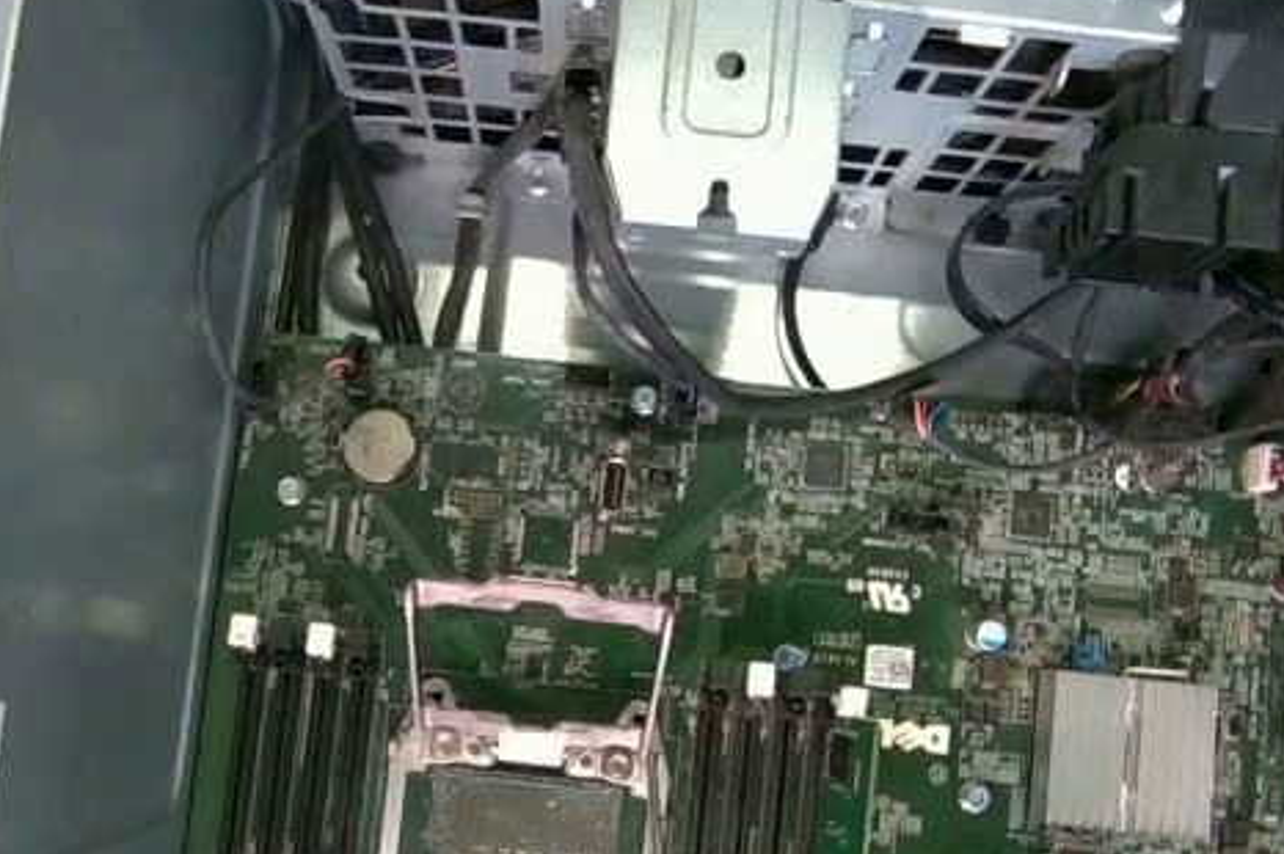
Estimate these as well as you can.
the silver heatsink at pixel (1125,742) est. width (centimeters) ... 5
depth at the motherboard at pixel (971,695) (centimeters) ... 30
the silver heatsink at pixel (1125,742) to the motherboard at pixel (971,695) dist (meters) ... 0.04
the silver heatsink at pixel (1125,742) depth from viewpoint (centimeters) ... 29
